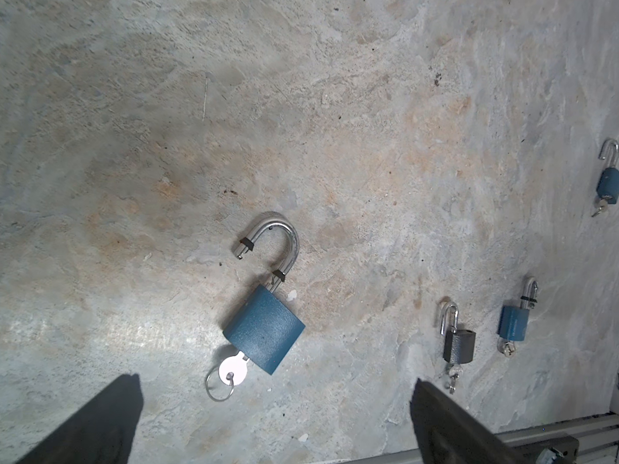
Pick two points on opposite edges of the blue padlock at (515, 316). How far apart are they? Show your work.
True size: about 8.8 cm
Endpoints: (504, 352), (528, 277)
Apparent size = sqrt((528 - 504)^2 + (352 - 277)^2) = 79 px
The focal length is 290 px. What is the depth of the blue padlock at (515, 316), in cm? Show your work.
Depth = focal length * true size / apparent size = 290 * 8.8 / 79 = 32.3 cm
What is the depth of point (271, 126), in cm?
19.7
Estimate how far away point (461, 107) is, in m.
0.278
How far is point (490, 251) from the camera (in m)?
0.321
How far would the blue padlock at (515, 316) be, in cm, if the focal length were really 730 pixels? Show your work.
Depth = focal length * true size / apparent size = 730 * 8.8 / 79 = 81.3 cm
